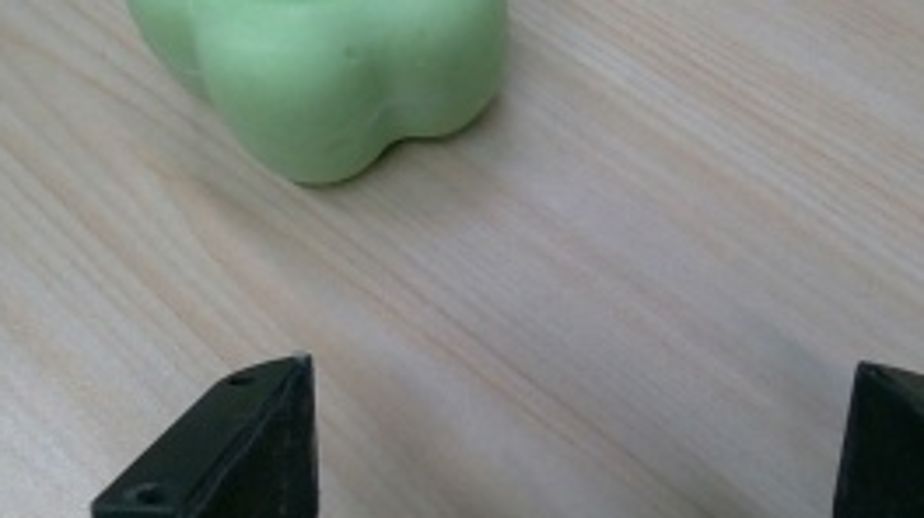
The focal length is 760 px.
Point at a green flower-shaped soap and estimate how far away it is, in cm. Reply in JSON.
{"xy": [327, 26], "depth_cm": 11.3}
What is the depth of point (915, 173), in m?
0.14
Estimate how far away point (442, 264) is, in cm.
13.8
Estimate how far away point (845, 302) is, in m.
0.13
